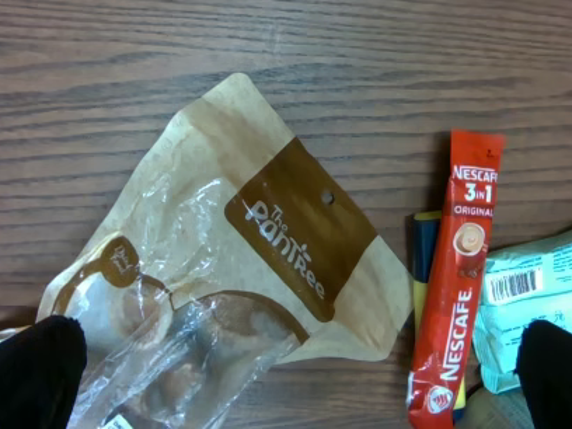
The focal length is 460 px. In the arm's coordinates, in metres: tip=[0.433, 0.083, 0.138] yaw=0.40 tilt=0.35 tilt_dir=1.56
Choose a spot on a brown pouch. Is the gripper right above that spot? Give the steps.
Brown pouch: at (281, 222)
Going straight down, the gripper lands at: (268, 227)
Error right in the picture ≈ 0.006 m
Error up in the picture ≈ 0.001 m
Picture right, in the arm's axes = (cos(yaw), sin(yaw)) = (cos(0.40), sin(0.40)) = (0.921, 0.389)
Picture up, in the arm's axes = (-sin(yaw), cos(yaw)) = (-0.389, 0.921)
Move = error right × picture right + error up × picture up = 0.006 × (0.921, 0.389) + 0.001 × (-0.389, 0.921) = (0.005, 0.003) m
Goal = tip + move = (0.433, 0.083) + (0.005, 0.003) = (0.438, 0.086) m
Distance to move = √(0.005² + 0.003²) = 0.006 m
Lined up (within 0.02 m)? 0.006 < 0.02, so yes
